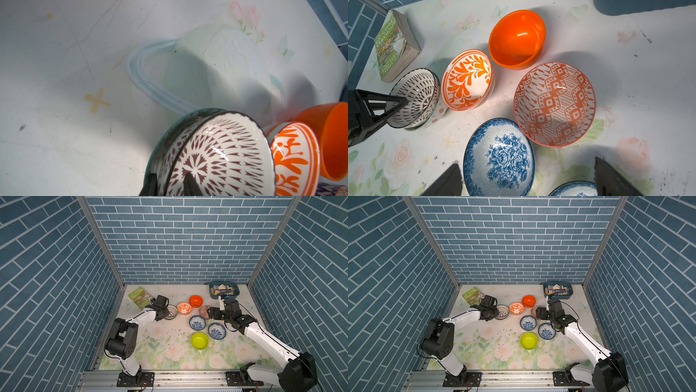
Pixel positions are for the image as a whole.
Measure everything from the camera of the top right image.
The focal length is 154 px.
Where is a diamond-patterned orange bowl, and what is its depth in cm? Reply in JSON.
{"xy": [554, 104], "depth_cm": 26.9}
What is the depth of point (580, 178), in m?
0.23
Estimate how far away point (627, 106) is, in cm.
24.0
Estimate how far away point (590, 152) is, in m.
0.24
